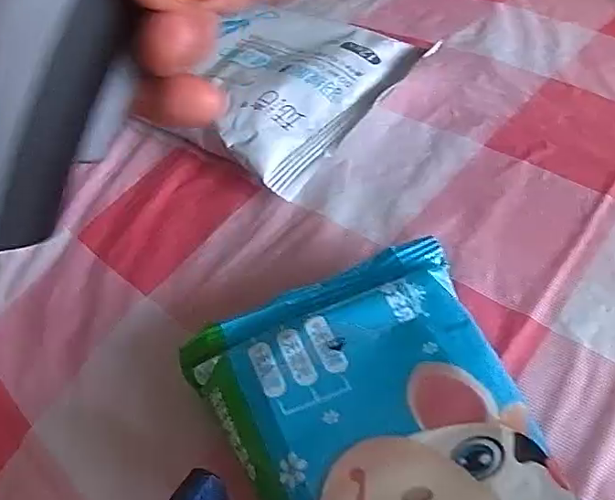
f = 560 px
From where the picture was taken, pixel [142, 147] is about 24.1 cm away.
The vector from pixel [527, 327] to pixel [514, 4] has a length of 20.5 cm.
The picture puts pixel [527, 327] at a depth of 13.9 cm.
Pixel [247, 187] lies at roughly 20.3 cm from the camera.
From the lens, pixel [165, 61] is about 10.8 cm away.
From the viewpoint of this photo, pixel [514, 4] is 26.5 cm away.
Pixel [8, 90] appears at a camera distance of 9.1 cm.
